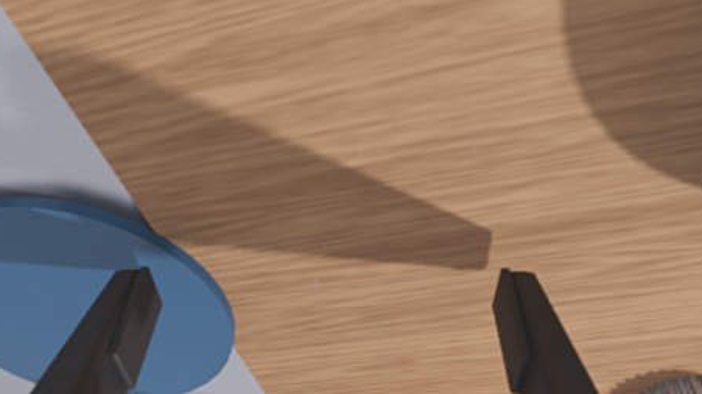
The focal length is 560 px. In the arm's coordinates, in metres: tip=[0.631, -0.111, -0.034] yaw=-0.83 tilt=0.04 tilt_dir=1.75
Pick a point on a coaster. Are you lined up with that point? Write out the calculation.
Coaster: at (50, 276)
Going straight down, the gripper lands at: (328, 252)
Error right in the picture ≈ -0.079 m
Error up in the picture ≈ -0.009 m
Picture right, in the arm's axes = (cos(yaw), sin(yaw)) = (cos(-0.83), sin(-0.83)) = (0.675, -0.738)
Picture up, in the arm's axes = (-sin(yaw), cos(yaw)) = (0.738, 0.675)
Move = error right × picture right + error up × picture up = -0.079 × (0.675, -0.738) + (-0.009) × (0.738, 0.675) = (-0.060, 0.052) m
Target = tip + move = (0.631, -0.111) + (-0.060, 0.052) = (0.571, -0.059) m
Length of the move = √((-0.060)² + 0.052²) = 0.079 m
Lined up (within 0.02 m)? 0.079 ≥ 0.02, so no
